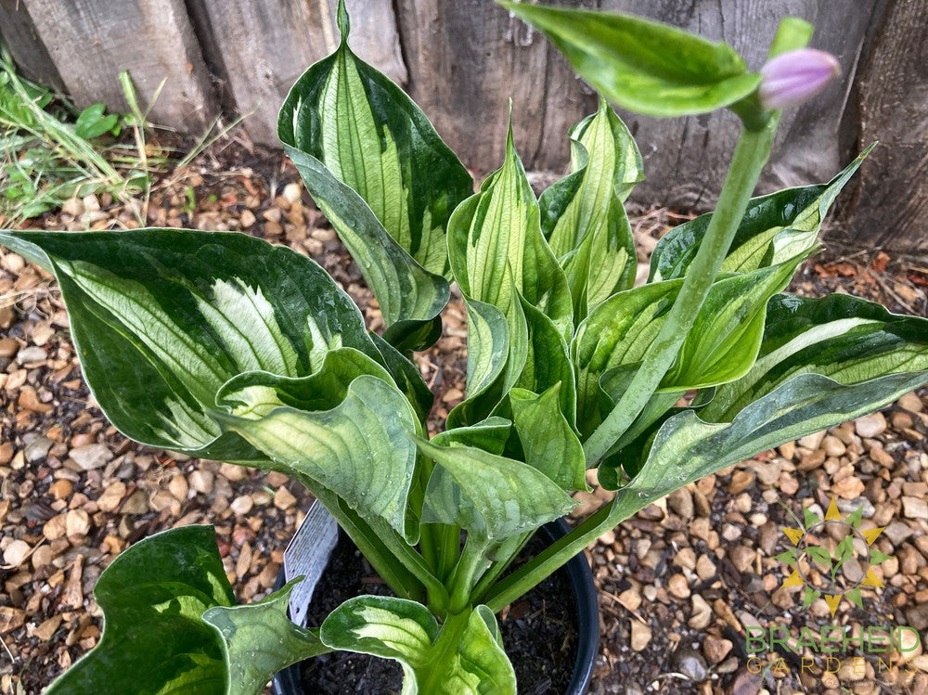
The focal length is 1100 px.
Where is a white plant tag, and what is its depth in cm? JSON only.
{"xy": [309, 557], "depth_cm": 55.0}
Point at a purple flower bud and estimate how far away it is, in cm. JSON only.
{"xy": [795, 77], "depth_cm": 29.4}
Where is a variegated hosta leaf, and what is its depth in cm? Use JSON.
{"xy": [509, 293], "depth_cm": 47.0}
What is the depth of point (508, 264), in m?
0.464
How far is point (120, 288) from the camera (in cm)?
41.8
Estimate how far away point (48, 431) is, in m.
0.729
